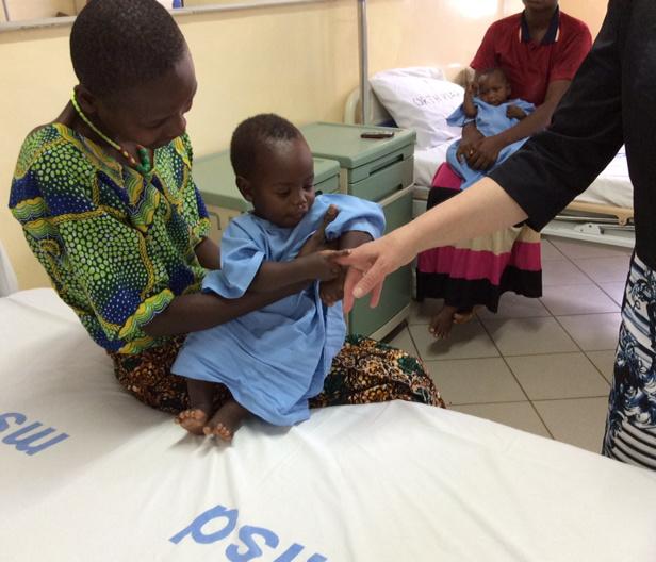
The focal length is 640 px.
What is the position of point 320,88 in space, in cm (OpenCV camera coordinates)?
(-4, -96, 320)

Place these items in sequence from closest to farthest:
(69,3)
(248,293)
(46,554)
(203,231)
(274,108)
(46,554) < (248,293) < (203,231) < (69,3) < (274,108)

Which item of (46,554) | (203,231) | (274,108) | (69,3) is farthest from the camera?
(274,108)

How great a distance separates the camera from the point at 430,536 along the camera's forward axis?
105 cm

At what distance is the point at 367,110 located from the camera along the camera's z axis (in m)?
3.35

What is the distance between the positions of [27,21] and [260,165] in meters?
1.05

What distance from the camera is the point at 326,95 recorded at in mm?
3252

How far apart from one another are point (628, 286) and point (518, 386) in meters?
1.64

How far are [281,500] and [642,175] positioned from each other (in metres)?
0.81

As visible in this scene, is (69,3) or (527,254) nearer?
(69,3)

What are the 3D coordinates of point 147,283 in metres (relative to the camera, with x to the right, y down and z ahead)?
(-0.35, 0.01, 1.25)

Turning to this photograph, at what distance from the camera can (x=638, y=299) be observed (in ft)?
3.54

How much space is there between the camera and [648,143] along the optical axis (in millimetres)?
972

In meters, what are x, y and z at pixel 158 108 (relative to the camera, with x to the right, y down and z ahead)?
(-0.29, -0.29, 1.09)

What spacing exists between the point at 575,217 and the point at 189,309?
2.16 metres

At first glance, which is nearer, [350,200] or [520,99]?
[350,200]

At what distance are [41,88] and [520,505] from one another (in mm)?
1817

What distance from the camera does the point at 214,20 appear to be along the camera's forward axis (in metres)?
2.54

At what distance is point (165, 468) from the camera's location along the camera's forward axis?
48.4 inches

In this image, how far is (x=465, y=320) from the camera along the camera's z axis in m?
3.15

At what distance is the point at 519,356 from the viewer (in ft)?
9.57

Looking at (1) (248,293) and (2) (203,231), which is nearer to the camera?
(1) (248,293)

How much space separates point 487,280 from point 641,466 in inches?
73.5
